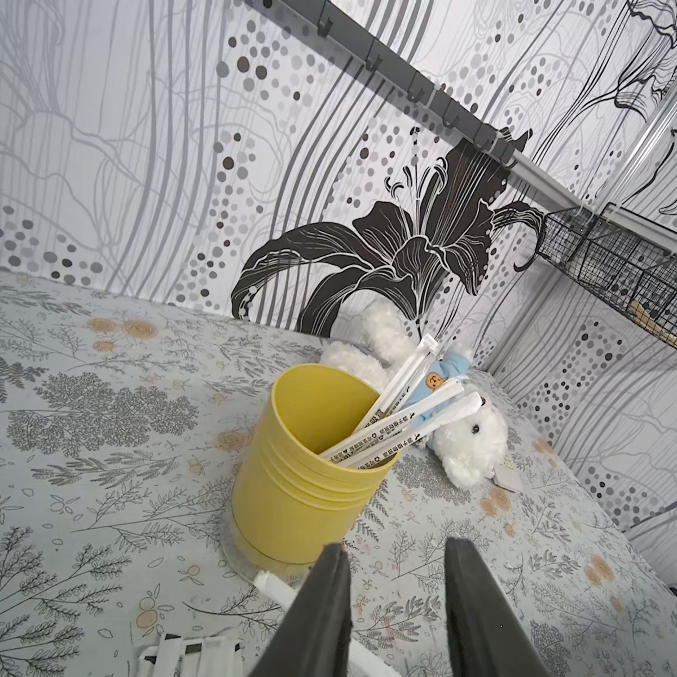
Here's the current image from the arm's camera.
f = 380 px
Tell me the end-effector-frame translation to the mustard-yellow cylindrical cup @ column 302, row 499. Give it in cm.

left: 6.6 centimetres, down: 13.3 centimetres and forward: 13.6 centimetres

